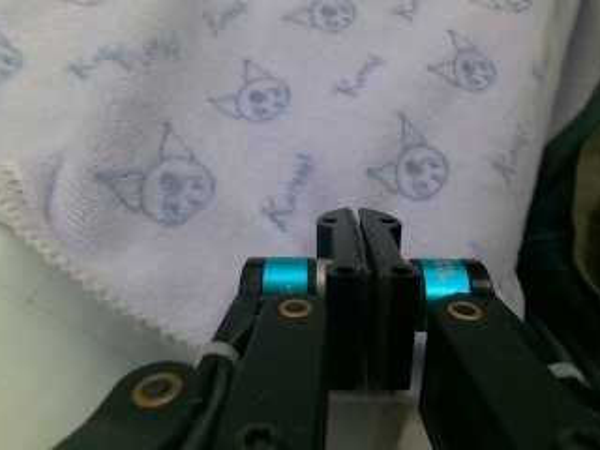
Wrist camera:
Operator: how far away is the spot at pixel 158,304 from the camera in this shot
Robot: 9.2 centimeters
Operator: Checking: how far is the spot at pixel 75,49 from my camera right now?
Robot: 15.3 centimeters
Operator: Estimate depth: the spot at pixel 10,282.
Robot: 11.1 centimeters
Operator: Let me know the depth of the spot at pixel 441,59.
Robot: 16.1 centimeters
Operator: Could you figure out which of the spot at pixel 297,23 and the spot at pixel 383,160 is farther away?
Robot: The spot at pixel 297,23
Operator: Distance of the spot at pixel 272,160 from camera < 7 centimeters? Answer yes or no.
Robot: No
